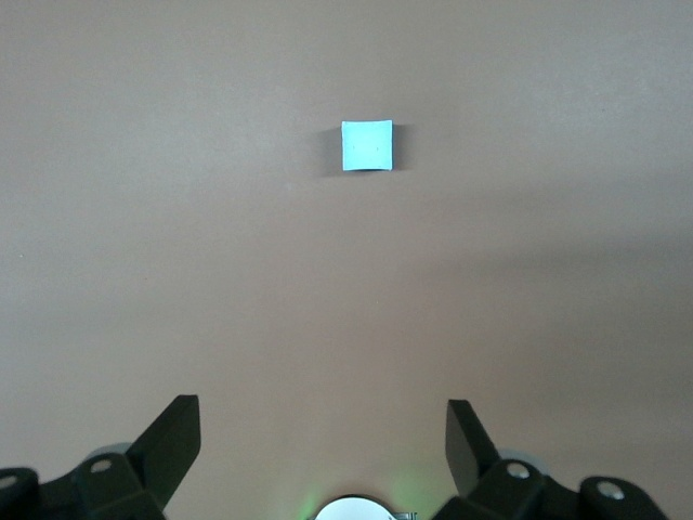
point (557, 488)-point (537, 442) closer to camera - point (557, 488)
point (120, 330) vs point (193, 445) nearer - point (193, 445)
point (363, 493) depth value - 0.690 m
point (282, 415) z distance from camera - 0.666 m
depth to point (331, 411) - 0.658 m
